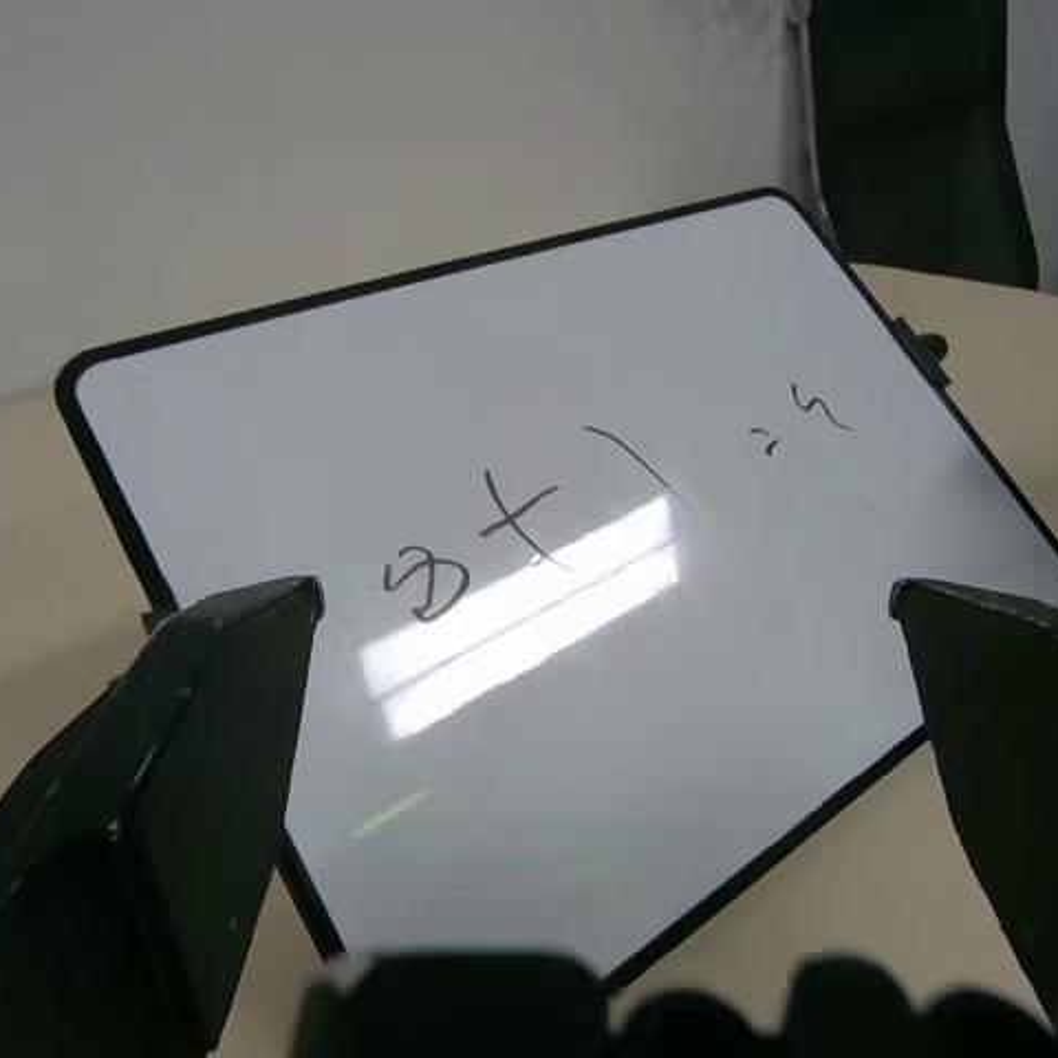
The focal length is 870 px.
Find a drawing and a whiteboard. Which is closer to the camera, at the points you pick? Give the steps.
Drawing: pixel (430, 560), depth ≈ 23.4 cm
Whiteboard: pixel (607, 483), depth ≈ 26.4 cm
Depths: 23.4 < 26.4
Closer: drawing
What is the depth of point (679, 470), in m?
0.275
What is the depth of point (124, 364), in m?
0.230
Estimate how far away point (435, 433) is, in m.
0.252
